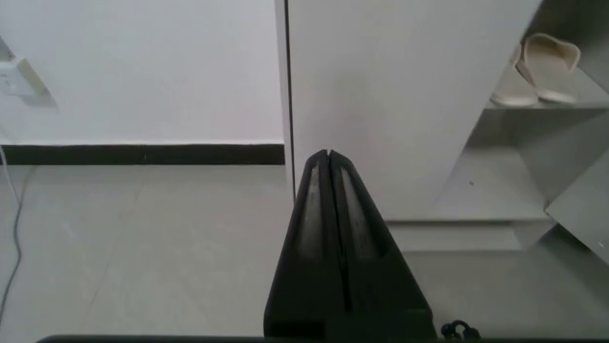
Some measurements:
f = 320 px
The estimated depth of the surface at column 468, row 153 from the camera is 672 mm.
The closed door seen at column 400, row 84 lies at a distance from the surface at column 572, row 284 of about 642 mm.
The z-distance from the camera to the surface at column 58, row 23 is 575 mm.
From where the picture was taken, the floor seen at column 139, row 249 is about 685 mm away.
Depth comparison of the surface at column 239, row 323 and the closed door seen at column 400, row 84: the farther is the surface at column 239, row 323.
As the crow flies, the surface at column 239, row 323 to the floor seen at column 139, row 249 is 279 mm.
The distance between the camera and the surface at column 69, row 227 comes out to 715 mm.
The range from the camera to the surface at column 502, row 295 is 648 mm.
